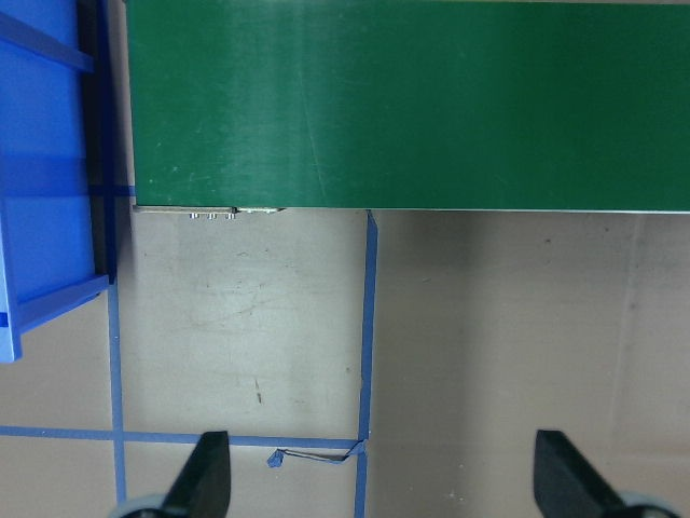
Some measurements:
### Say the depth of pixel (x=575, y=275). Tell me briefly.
Looks like 461 mm.

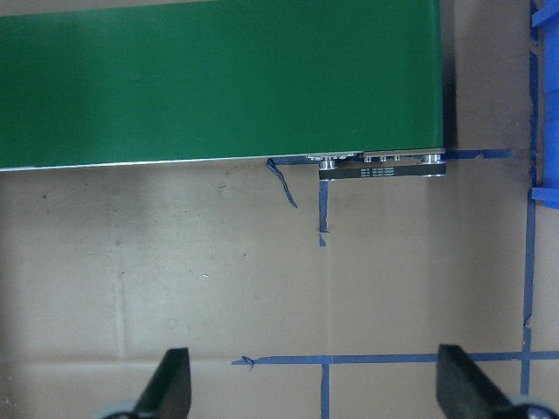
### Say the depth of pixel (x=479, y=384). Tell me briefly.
Looks like 116 mm.

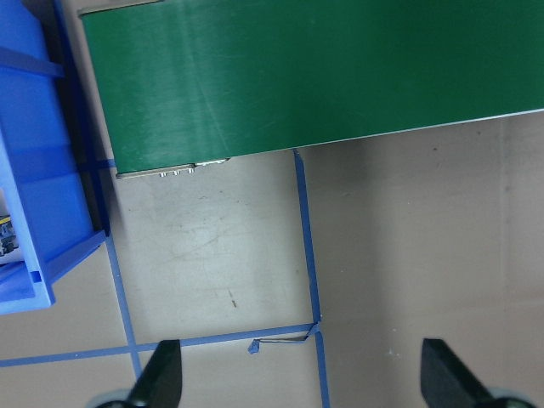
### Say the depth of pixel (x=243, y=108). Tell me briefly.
Looks like 385 mm.

